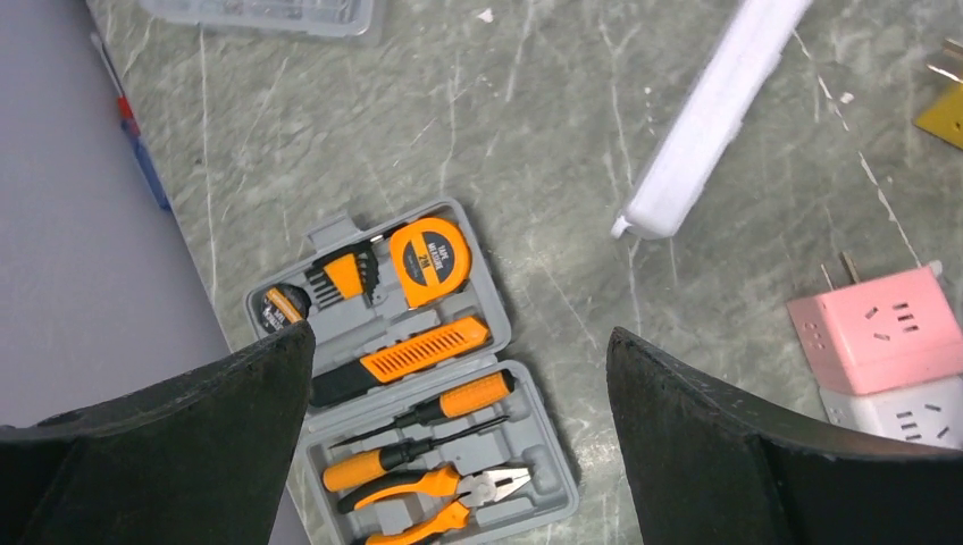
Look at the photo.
Would shifting the gripper to the left, as the camera sees it, shrink its sideways misalignment with the white power strip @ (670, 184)? No
If someone meant to list the white power strip and the tape measure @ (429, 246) from left to right but mistakenly went right to left, which would they name first, the tape measure or the white power strip? The white power strip
